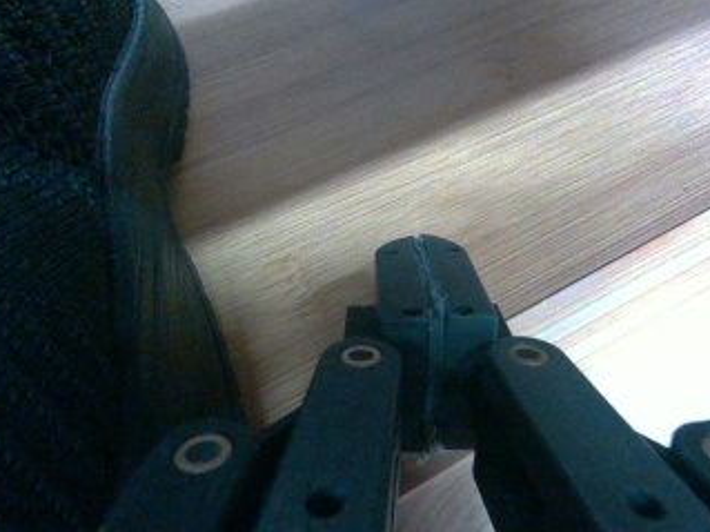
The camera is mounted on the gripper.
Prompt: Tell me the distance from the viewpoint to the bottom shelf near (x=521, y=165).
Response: 13.5 cm

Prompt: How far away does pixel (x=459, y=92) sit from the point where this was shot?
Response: 15.1 cm

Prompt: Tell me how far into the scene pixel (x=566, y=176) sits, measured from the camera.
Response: 13.2 cm

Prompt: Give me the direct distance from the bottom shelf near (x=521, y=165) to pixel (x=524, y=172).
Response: 0.2 cm

